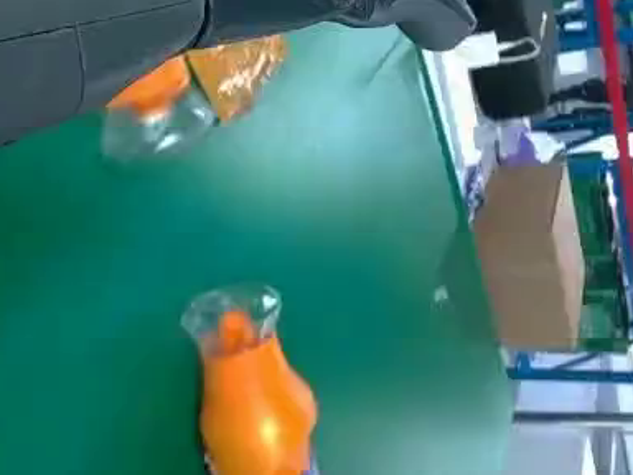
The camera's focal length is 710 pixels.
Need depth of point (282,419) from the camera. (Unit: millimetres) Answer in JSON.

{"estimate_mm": 416}

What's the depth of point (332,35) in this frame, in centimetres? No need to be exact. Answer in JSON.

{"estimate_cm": 63}

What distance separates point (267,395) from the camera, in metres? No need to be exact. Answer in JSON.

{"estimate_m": 0.41}

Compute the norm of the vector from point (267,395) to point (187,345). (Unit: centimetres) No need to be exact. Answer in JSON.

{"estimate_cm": 6}

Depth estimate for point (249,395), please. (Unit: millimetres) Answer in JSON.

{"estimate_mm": 411}

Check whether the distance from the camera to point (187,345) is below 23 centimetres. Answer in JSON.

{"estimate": false}

